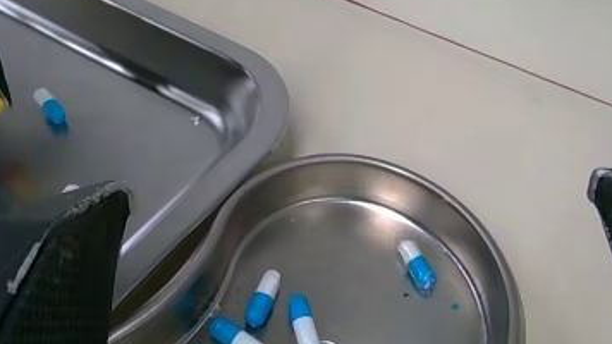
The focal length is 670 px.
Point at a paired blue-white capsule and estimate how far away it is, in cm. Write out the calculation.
Position in the image: (420, 272)
Endpoints: (405, 241), (430, 292)
Apparent span = √((430 − 405)² + (292 − 241)²) = 57 px
Real span ≈ 2.1 cm
Distance = focal length × real span / apparent span = 670 × 2.1 / 57 = 24.7 cm
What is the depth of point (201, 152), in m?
0.286
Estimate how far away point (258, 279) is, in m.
0.240
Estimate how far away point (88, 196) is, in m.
0.086
